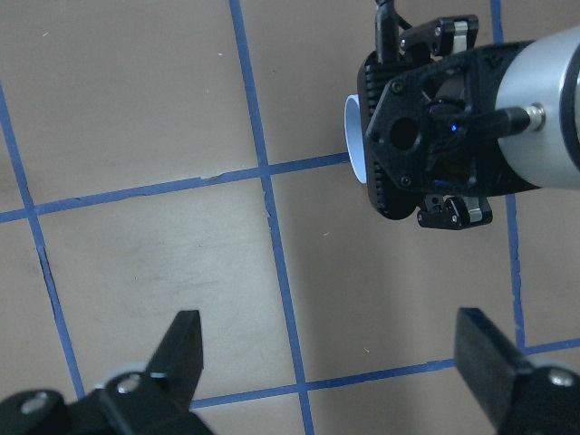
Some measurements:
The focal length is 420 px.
Quick one: depth of the spot at 304,120 in millimetres? roughly 411 millimetres
What's the camera depth reading for the spot at 381,105 in millimetres? roughly 210 millimetres
which is nearer, the spot at 534,49 or the spot at 198,295 the spot at 534,49
what depth is the spot at 22,215 at
[millimetres] roughly 425 millimetres
